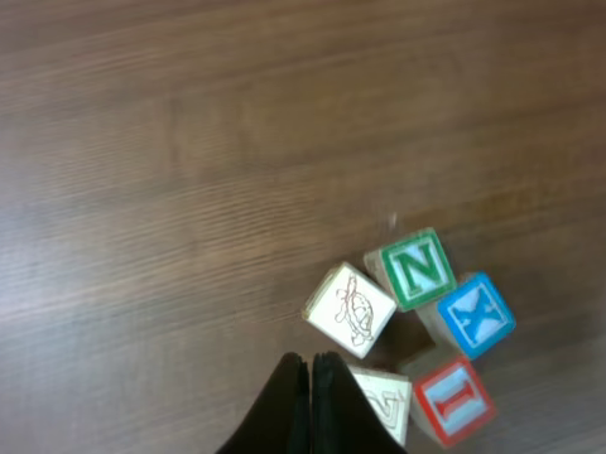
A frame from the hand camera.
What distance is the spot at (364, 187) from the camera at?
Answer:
0.22 meters
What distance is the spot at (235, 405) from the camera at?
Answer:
0.20 meters
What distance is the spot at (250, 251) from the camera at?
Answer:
0.21 meters
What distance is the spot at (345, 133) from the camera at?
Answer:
0.23 meters
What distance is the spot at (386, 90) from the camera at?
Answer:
0.23 meters
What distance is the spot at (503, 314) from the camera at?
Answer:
0.19 meters
